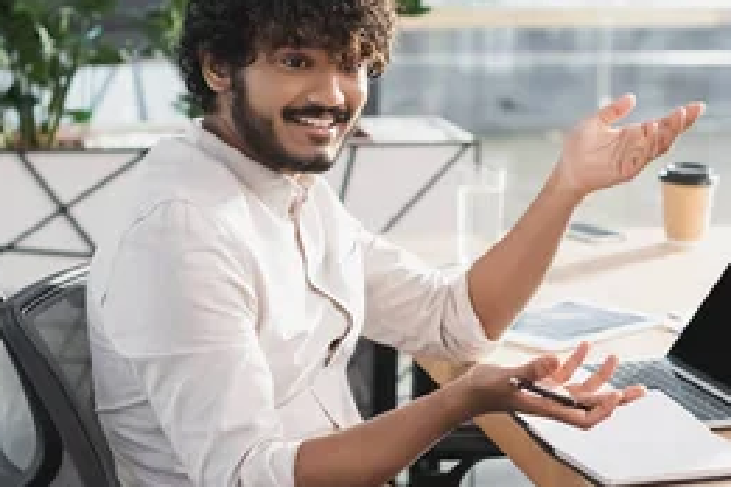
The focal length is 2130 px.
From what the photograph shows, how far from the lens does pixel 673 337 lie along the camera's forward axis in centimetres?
269

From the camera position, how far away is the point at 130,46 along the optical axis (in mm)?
4022

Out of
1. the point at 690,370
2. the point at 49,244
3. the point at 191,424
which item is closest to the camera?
the point at 191,424

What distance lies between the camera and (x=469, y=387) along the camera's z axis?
2.09 m

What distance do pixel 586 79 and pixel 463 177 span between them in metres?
0.73

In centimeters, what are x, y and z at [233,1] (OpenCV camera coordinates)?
(-14, -26, 231)

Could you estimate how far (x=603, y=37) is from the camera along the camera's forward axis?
177 inches

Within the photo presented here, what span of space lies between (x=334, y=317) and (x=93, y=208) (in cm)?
144

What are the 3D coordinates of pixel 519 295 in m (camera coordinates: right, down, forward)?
(0.19, 0.06, 2.58)

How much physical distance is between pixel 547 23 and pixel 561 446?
7.71ft

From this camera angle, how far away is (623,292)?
9.57 feet

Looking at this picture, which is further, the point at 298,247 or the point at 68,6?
the point at 68,6

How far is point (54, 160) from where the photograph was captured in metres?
3.71

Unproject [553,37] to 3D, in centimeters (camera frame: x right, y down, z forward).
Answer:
(39, -43, 446)

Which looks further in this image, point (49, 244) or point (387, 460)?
point (49, 244)

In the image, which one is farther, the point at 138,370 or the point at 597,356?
the point at 597,356

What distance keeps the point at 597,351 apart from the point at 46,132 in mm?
1490

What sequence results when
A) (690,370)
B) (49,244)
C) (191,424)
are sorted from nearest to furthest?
1. (191,424)
2. (690,370)
3. (49,244)

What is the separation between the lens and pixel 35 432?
222 centimetres

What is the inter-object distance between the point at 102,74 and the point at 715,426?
7.27 feet

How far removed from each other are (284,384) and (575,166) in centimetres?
50

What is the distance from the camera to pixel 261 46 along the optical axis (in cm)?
230

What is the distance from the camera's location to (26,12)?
3626 millimetres
